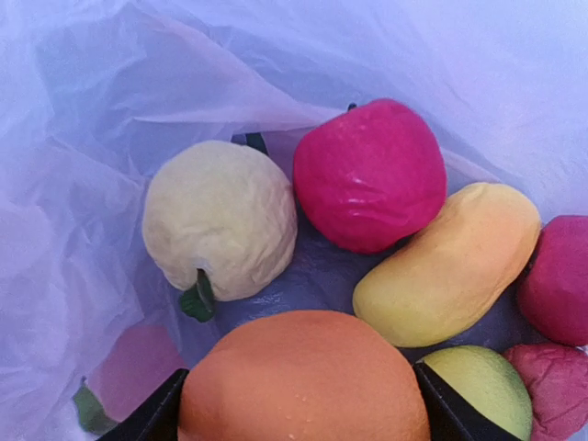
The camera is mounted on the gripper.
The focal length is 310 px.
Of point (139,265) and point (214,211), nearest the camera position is point (214,211).
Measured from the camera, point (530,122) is 0.195 metres away.
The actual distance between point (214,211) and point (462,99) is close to 0.198 metres.
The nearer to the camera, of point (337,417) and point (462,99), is point (337,417).
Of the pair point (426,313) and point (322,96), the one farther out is point (322,96).
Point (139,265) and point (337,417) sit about 0.167 metres from each other.
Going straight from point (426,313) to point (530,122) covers 0.192 metres.
